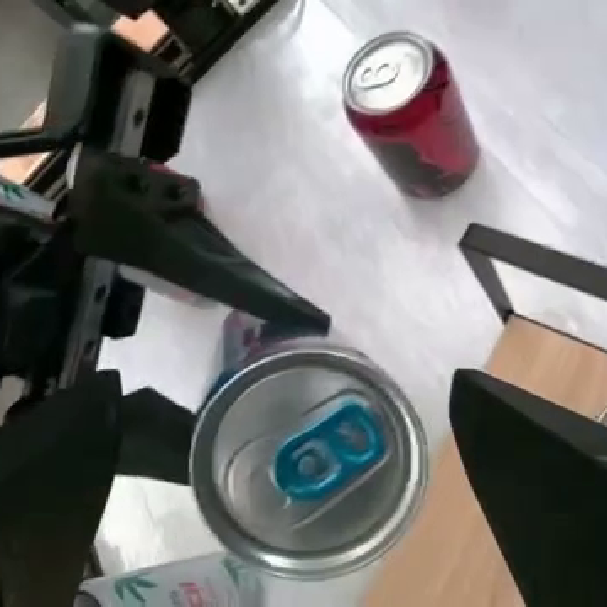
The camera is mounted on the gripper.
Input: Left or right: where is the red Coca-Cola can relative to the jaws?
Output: right
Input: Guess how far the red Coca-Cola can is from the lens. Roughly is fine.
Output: approx. 31 cm
